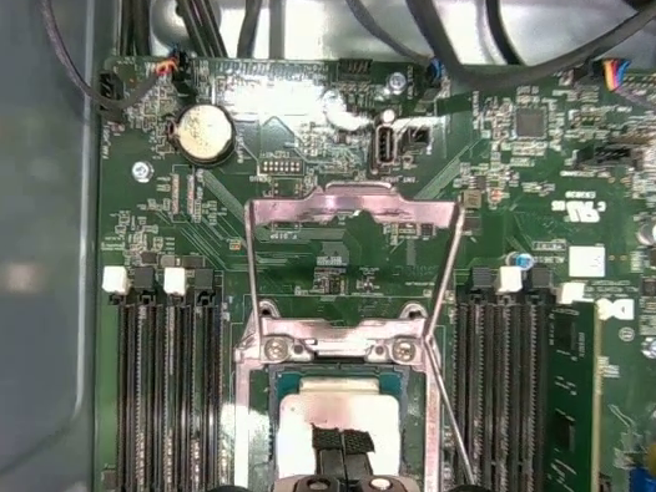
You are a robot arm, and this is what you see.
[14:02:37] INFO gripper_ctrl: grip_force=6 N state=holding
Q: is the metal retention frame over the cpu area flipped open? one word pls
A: Yes
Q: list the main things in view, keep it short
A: motherboard, cpu, coin battery, memory slots, RAM stick, cables, gripper
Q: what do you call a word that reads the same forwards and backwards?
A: a palindrome
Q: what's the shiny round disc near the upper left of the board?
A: a coin cell battery
Q: Could you work out the distance between the green motherboard @ <539, 145> and the socket @ <279, 379> (cm)? Format: JSON
A: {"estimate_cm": 13.4}
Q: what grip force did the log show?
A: 6 N
Q: Range to the green motherboard @ <539, 145> (cm)? Format: JSON
A: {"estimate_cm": 19.5}
Q: I'd like the distance from the camera to the cpu @ <334, 407>. Use cm. Format: JSON
A: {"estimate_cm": 17.7}
Q: Camera distance of the socket @ <279, 379> (cm)? Format: JSON
A: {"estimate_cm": 17.9}
